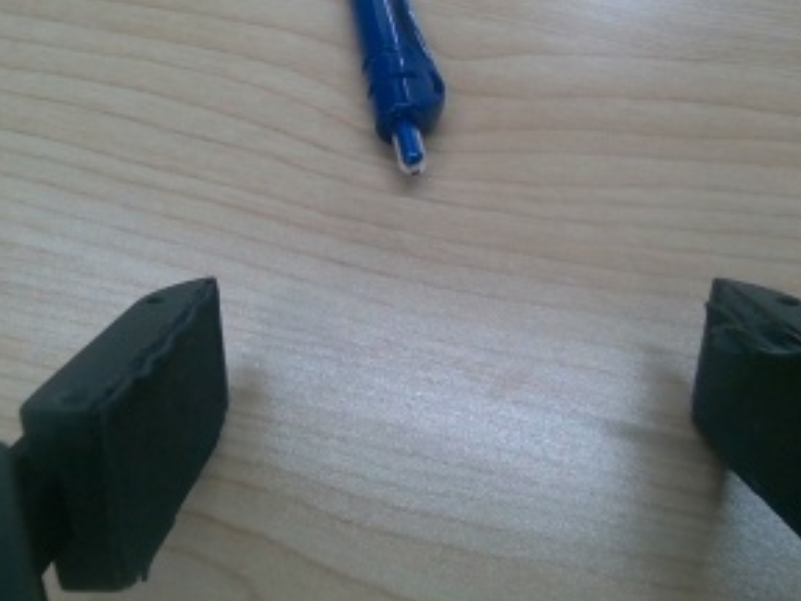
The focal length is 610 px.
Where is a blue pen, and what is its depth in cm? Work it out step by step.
Position in the image: (407, 87)
Edge pixels: (365, 62), (427, 50)
Apparent span = √((427 − 365)² + (62 − 50)²) = 63 px
Physical span ≈ 1.4 cm
Depth = focal length × physical span / apparent span = 610 × 1.4 / 63 = 13.6 cm
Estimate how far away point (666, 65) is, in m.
0.14
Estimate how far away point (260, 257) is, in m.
0.12
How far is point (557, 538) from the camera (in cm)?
9.4
